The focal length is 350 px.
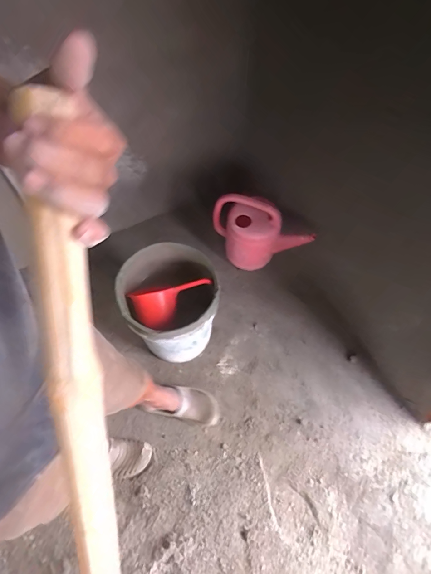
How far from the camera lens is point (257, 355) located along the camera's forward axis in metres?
1.331

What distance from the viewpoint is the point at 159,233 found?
1499 mm

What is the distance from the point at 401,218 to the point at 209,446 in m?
0.908

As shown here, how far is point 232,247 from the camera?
4.508 ft

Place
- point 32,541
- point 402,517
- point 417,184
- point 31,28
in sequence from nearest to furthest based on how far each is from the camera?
point 417,184 → point 31,28 → point 32,541 → point 402,517

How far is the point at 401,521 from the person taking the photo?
107.8 cm

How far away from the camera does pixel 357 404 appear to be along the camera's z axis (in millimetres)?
1247

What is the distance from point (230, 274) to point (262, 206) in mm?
356

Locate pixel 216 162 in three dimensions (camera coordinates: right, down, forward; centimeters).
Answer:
(0.3, -48.8, 135.0)

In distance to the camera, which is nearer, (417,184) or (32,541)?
(417,184)

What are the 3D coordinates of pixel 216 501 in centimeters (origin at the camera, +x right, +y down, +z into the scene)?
(0.3, 63.9, 103.0)

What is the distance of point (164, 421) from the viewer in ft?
3.921

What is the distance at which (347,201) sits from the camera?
0.936 m

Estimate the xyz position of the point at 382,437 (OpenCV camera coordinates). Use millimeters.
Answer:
(574, 516, 1187)

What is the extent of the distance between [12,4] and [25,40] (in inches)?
2.49

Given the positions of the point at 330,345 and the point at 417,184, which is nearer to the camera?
the point at 417,184

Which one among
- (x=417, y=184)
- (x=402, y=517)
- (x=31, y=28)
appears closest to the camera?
(x=417, y=184)

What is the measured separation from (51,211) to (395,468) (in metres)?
1.319

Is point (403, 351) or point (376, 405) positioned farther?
point (376, 405)

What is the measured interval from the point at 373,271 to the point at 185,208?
2.669 feet

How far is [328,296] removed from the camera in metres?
1.272

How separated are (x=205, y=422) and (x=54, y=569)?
1.780ft

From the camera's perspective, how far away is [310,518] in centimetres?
105.4
